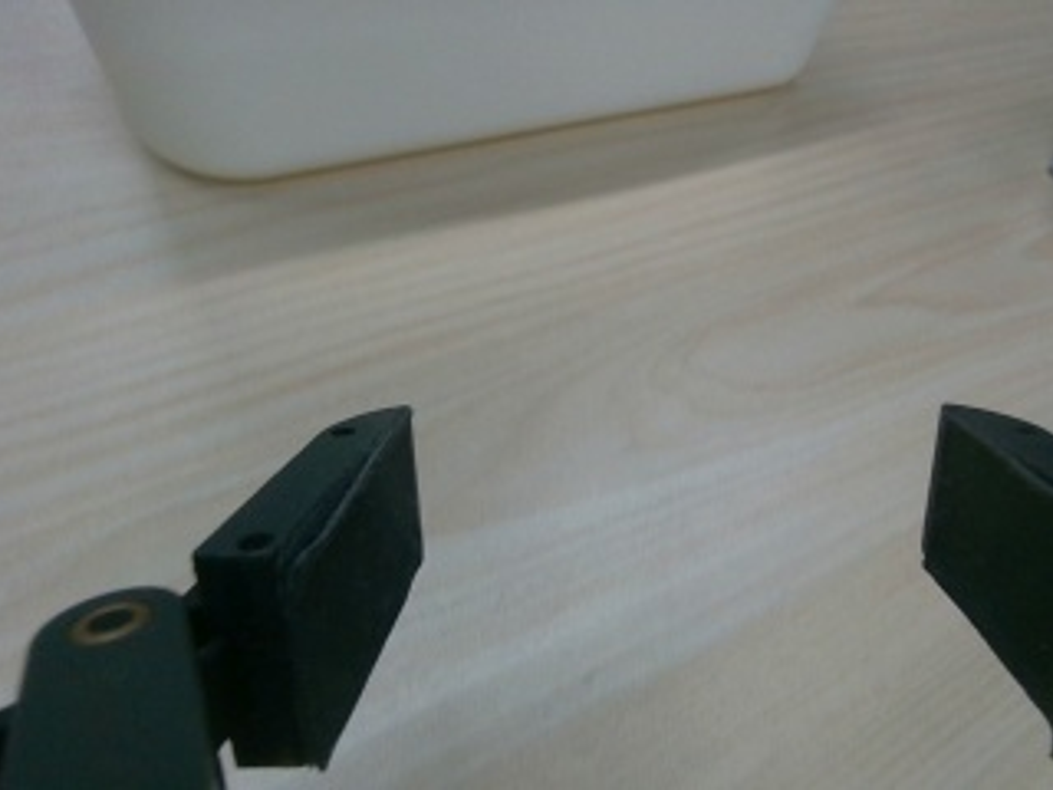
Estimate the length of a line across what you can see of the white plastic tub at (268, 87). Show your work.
Real span ≈ 22.5 cm
Edges: (116, 88), (765, 88)
Span in pixels = 765 - 116 = 649 px
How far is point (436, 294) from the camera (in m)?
0.209
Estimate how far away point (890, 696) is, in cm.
16.5
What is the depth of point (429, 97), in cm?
21.9
